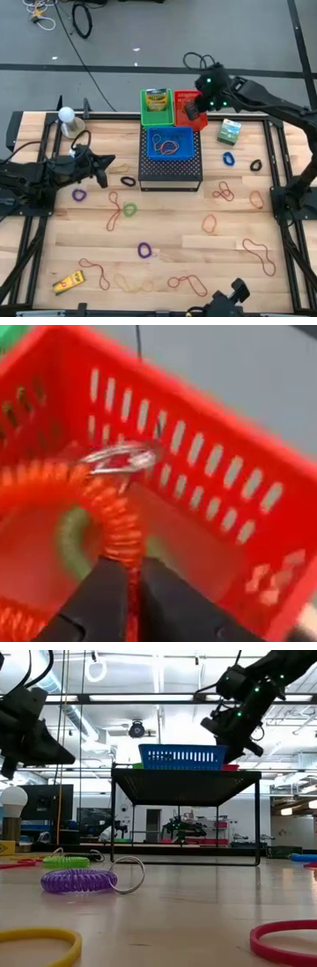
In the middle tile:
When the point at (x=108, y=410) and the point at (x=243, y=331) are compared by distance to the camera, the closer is the point at (x=108, y=410).
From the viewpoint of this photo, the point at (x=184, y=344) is 56.1 inches away.
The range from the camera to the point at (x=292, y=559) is 5.7 inches.
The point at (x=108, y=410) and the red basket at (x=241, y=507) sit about 2.3 inches from each other.
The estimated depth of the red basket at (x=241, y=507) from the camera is 6.4 inches.
